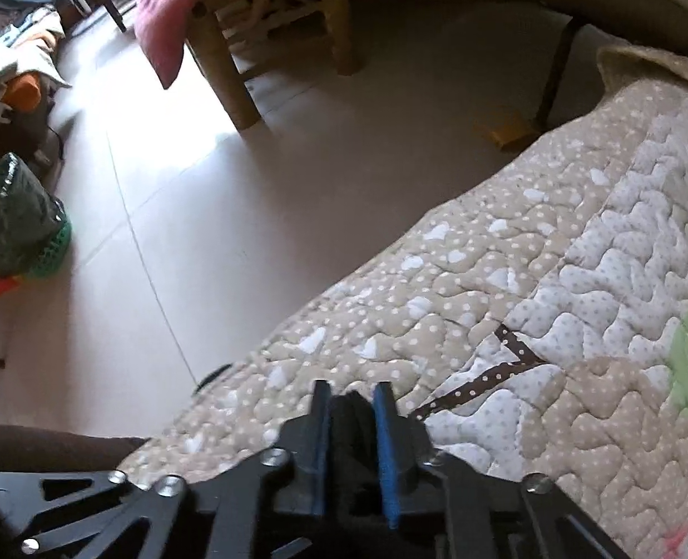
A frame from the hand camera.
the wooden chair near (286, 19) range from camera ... 18.6 inches
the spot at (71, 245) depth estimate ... 25.3 inches
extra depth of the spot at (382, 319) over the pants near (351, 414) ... 1.8 inches
